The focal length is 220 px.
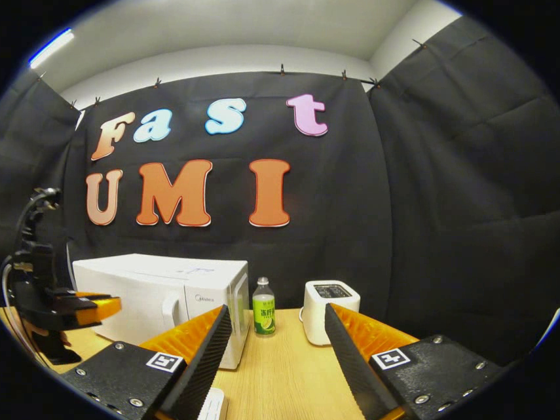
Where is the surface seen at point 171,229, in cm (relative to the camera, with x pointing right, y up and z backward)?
(-45.2, -9.1, -78.5)

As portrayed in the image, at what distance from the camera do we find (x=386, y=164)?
882mm

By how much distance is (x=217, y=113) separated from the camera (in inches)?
33.45

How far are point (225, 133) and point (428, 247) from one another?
38.50 inches

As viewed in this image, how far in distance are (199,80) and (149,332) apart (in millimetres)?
1283

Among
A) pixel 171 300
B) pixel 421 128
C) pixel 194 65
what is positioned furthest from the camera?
pixel 194 65

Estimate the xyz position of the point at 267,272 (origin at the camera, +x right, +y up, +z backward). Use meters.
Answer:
(-0.048, -0.280, -0.781)

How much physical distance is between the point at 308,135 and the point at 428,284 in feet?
2.771

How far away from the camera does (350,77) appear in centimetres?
96.4

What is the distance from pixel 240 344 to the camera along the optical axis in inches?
14.65

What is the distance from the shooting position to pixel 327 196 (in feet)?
2.709

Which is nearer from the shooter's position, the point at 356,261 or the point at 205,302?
the point at 205,302

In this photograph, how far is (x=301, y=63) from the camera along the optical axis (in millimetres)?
1362

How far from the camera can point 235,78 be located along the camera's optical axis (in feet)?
2.959

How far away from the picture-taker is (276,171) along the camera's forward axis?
0.825m

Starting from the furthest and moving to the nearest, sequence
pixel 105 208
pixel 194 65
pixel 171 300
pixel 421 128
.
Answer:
pixel 194 65 → pixel 105 208 → pixel 421 128 → pixel 171 300

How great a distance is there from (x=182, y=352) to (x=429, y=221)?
0.825 meters

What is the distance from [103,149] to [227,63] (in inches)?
49.06

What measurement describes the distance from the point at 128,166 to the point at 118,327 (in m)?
0.828

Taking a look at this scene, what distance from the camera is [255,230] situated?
0.797 meters

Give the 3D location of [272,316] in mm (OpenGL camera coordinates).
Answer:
(-18, -325, -492)

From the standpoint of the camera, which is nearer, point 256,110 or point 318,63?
point 256,110

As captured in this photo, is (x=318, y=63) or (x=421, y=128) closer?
(x=421, y=128)
